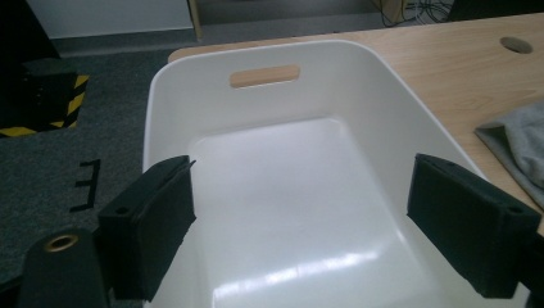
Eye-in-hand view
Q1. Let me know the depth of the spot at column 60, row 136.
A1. Somewhere near 105.7 cm.

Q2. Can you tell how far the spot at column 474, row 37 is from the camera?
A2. Approximately 46.2 cm.

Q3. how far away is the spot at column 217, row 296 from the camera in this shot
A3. About 21.6 cm from the camera.

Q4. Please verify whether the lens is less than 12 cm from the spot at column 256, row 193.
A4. No

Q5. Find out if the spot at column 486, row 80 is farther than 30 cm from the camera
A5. Yes

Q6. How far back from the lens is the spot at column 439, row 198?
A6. About 8.4 cm from the camera.

